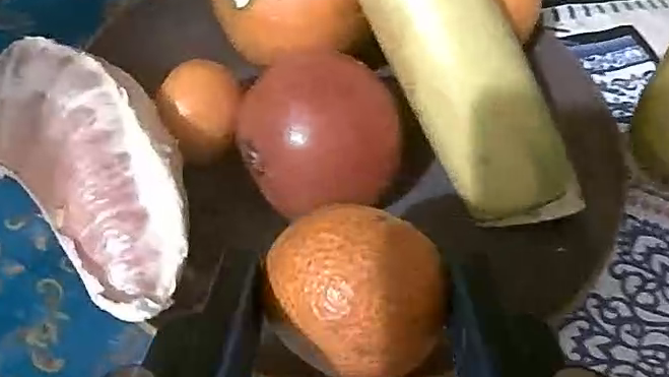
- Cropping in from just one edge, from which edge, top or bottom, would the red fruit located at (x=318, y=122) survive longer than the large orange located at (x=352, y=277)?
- Bottom.
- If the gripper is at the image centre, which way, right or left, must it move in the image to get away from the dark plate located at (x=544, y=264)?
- Left.
